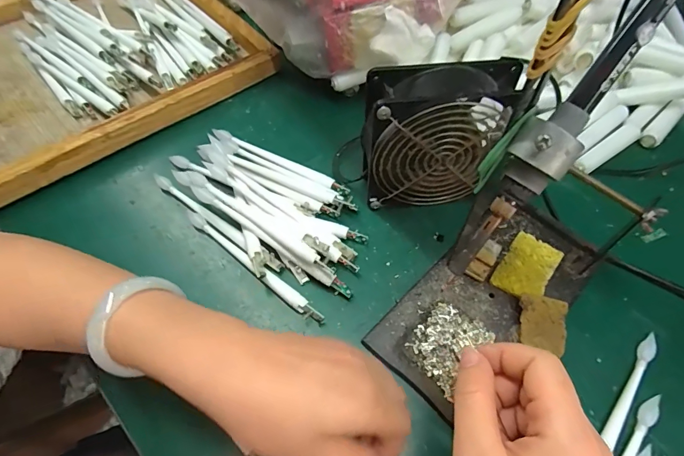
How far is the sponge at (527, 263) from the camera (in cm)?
31.7
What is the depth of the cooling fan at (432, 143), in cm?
31.8
